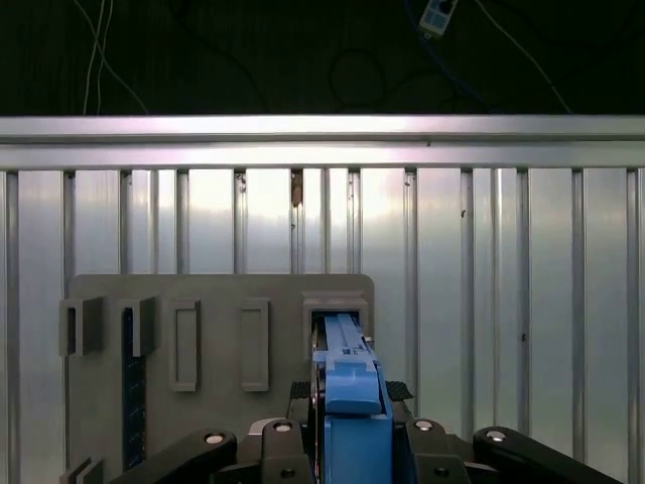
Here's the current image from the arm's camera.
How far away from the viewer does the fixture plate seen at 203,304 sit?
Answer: roughly 26.8 cm
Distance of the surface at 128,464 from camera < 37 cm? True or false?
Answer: true
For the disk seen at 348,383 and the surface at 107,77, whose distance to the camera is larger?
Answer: the surface at 107,77
